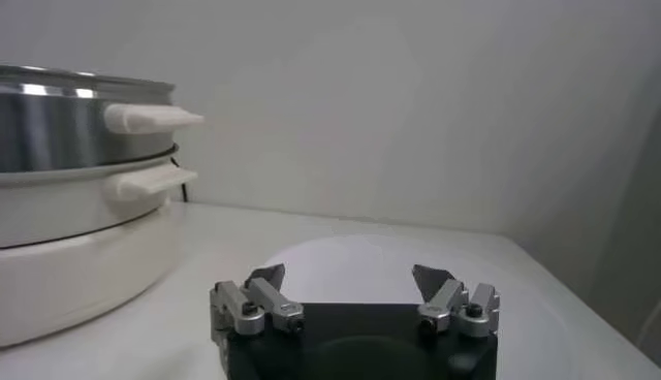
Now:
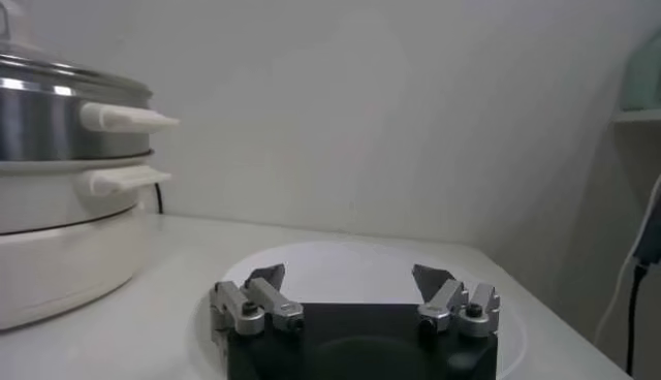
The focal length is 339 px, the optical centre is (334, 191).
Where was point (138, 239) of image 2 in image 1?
[166, 238]
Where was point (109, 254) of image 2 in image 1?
[139, 256]
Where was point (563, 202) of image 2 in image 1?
[605, 193]
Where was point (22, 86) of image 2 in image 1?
[44, 91]
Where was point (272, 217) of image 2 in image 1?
[296, 206]
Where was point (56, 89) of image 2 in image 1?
[78, 92]
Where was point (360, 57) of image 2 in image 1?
[389, 38]
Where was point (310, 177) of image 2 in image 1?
[335, 165]
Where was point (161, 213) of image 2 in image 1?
[186, 201]
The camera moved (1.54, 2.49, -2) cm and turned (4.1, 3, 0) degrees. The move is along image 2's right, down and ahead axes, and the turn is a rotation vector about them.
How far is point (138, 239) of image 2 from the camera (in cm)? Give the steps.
Same point in image 1: (166, 238)
Lens distortion: small
With the camera's turn undone = (166, 238) rotated by (-4.1, -3, 0) degrees = (141, 265)
Disparity in y = 265 - 239 = 26 px
Pixels from centre = 265 - 191 = 74 px
Depth = (focal length * move down - pixels from centre * move ahead) / disparity = (339 * 2.49 - 74 * (-2)) / 26 = (844.11 - (-148)) / 26 = 992.11 / 26 = 38.2 cm
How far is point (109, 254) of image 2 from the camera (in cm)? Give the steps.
Same point in image 1: (139, 256)
Lens distortion: small
With the camera's turn undone = (139, 256) rotated by (-4.1, -3, 0) degrees = (111, 284)
Disparity in y = 284 - 254 = 30 px
Pixels from centre = 284 - 191 = 93 px
Depth = (focal length * move down - pixels from centre * move ahead) / disparity = (339 * 2.49 - 93 * (-2)) / 30 = (844.11 - (-186)) / 30 = 1030.11 / 30 = 34.3 cm
